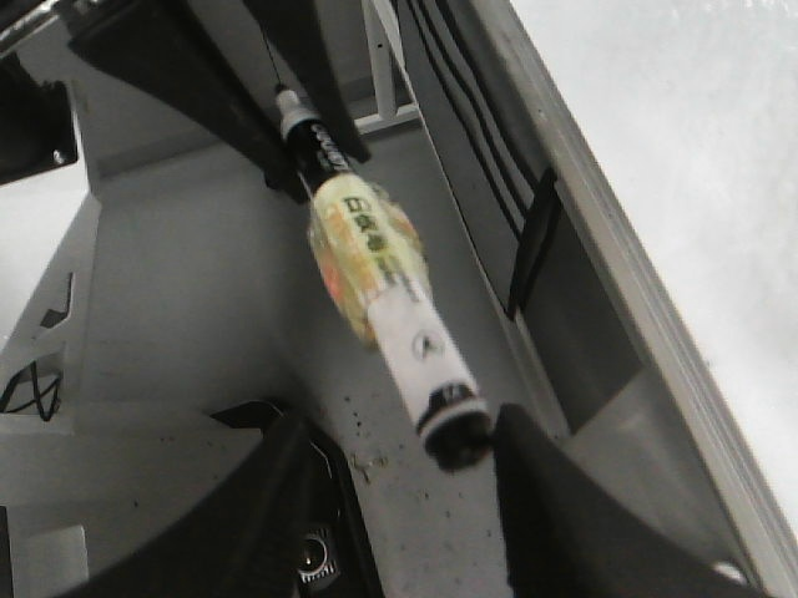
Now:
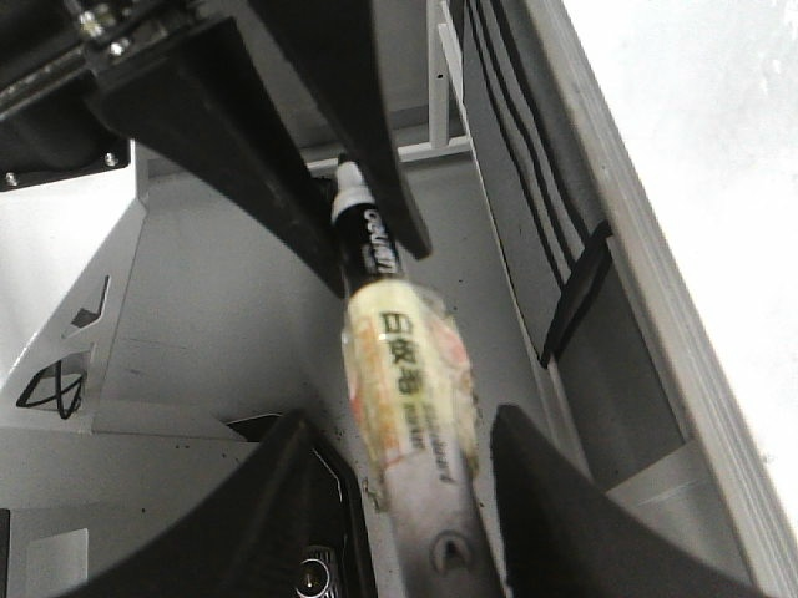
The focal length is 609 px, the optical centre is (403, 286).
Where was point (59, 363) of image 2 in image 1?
[33, 364]
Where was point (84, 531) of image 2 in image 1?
[79, 527]
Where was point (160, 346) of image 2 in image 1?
[131, 347]
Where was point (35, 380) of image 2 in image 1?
[12, 385]
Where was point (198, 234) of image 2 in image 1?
[156, 231]
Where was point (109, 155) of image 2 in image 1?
[56, 152]
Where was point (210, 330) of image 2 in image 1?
[179, 325]
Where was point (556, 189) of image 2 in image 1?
[503, 142]
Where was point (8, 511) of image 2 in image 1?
[4, 508]
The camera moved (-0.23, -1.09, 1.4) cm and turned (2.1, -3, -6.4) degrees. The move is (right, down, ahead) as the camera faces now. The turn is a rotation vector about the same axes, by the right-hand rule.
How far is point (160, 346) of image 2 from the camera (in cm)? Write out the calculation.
Match in image 1: (131, 347)
Lens distortion: small
Corrected for the turn = (131, 347) rotated by (-2.1, 3, 6.4) degrees = (161, 340)
Shift in y = 340 − 346 = -6 px, too small to triangulate
Estimated depth ≈ 122.2 cm
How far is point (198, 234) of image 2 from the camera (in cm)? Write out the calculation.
Match in image 1: (156, 231)
Lens distortion: small
Corrected for the turn = (156, 231) rotated by (-2.1, 3, 6.4) degrees = (199, 229)
Shift in y = 229 − 234 = -5 px, too small to triangulate
Estimated depth ≈ 133.3 cm
